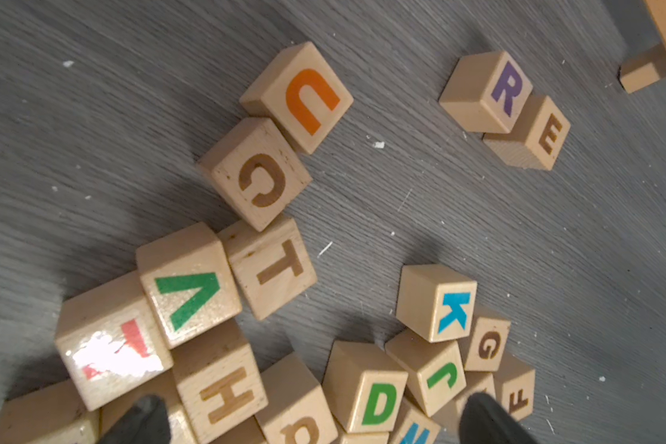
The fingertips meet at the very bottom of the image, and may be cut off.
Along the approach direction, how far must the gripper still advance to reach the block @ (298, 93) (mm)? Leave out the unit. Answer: 88
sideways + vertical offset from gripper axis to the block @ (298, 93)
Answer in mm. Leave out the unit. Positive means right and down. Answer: (-3, -51)
